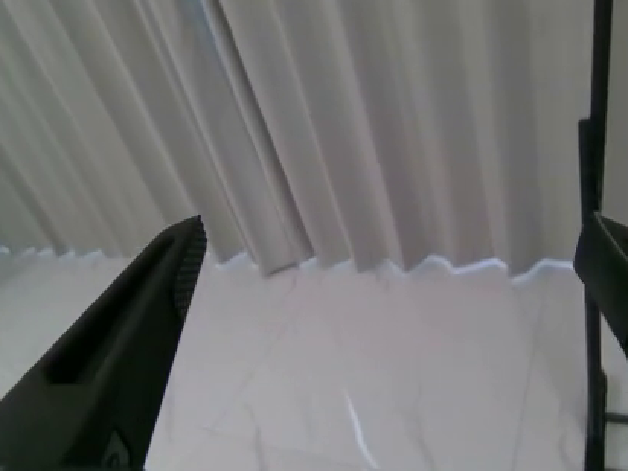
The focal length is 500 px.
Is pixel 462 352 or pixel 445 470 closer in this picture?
pixel 445 470

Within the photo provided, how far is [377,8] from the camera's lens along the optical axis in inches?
53.10

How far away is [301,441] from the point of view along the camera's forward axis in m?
1.268

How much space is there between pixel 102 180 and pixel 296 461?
154.2cm

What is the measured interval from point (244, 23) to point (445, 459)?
1.314 metres

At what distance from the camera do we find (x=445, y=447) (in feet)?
3.722

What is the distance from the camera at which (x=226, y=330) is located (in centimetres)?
176.3

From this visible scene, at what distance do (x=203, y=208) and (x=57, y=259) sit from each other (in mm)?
1122

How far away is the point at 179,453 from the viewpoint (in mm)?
1341

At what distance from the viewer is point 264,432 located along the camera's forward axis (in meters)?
1.327

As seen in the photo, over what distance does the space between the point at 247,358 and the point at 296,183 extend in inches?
24.17

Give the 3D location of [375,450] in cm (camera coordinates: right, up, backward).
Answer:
(15.2, -52.4, -118.4)

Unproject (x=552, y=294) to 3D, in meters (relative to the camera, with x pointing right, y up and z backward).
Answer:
(0.728, -0.182, -1.451)

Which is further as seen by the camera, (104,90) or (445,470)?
(104,90)

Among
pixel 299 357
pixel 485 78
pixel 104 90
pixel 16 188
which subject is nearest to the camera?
pixel 485 78

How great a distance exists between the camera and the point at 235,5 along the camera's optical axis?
4.853 feet

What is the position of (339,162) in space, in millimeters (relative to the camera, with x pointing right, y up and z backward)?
(87, 239, -1634)

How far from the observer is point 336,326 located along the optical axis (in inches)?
63.51

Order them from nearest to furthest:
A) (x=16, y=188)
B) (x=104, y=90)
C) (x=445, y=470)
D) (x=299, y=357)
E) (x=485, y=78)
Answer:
(x=445, y=470) < (x=485, y=78) < (x=299, y=357) < (x=104, y=90) < (x=16, y=188)

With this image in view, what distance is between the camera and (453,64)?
1.351 metres

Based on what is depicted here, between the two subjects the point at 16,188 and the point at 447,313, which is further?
the point at 16,188

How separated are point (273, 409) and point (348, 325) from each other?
1.204 feet

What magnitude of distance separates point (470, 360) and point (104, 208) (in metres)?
1.765
